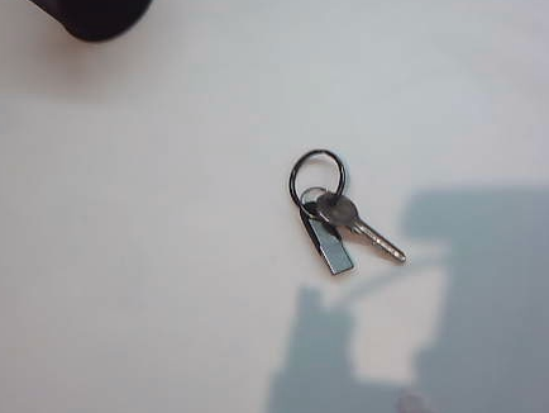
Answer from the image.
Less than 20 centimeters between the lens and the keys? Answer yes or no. no
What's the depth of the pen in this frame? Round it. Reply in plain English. I can't answer that: there isn't a pen in the photo.
